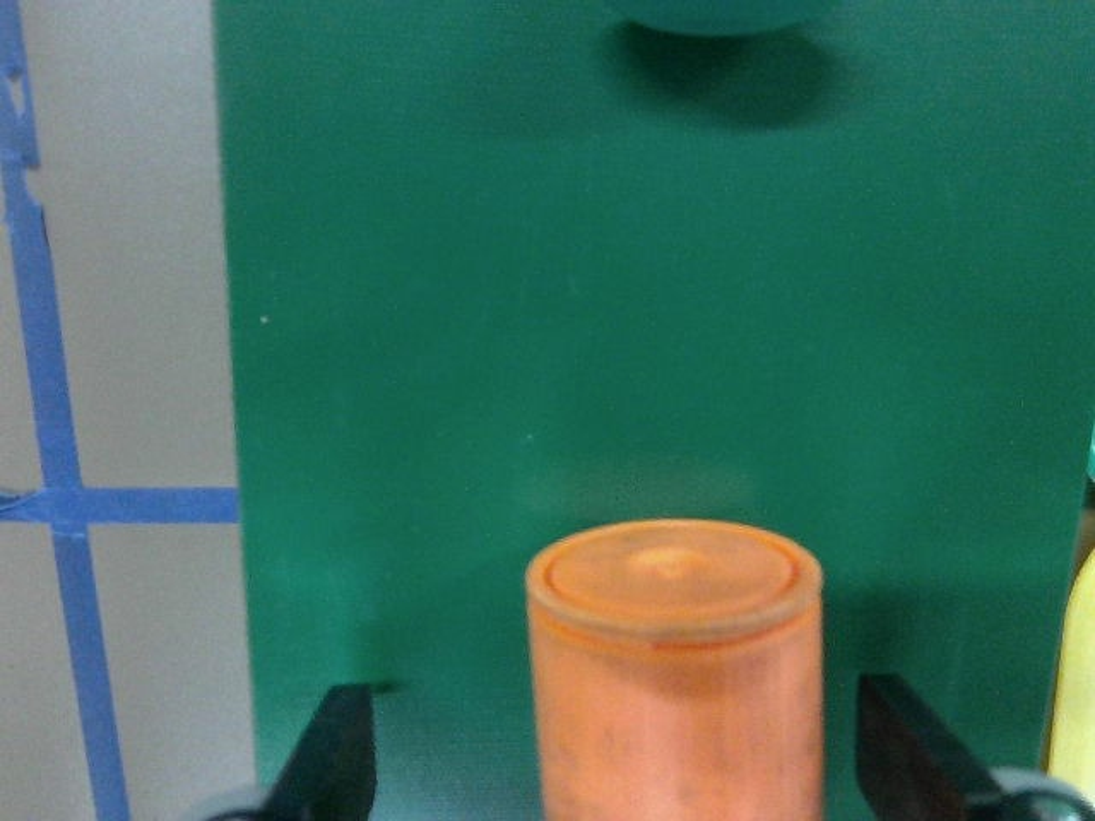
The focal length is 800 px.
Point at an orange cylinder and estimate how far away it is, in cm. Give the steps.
Location: (673, 669)
Edge pixels: (532, 670), (822, 670)
Apparent size = 822 - 532 = 290 px
Physical size ≈ 4.8 cm
Distance = focal length · physical size / apparent size = 800 · 4.8 / 290 = 13.2 cm
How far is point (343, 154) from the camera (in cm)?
12.9
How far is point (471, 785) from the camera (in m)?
0.15
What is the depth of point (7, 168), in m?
0.20
